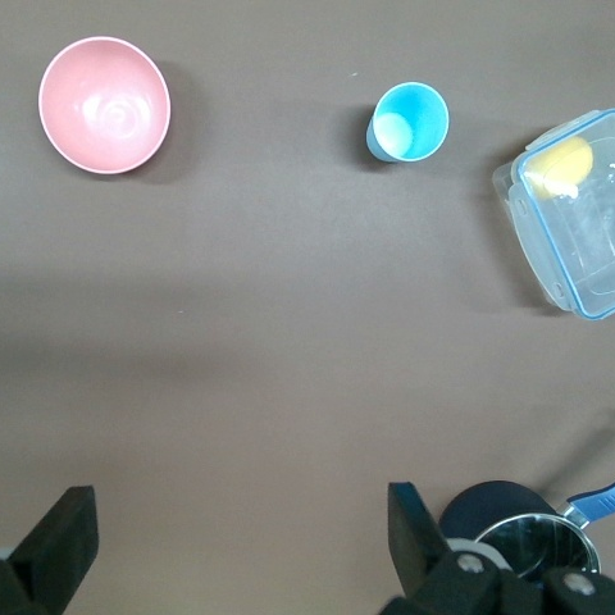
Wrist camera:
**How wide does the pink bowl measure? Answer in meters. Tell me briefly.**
About 0.132 m.

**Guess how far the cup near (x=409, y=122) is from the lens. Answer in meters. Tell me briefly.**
It's 0.559 m away.

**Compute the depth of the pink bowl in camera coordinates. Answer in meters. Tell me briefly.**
It's roughly 0.541 m from the lens.

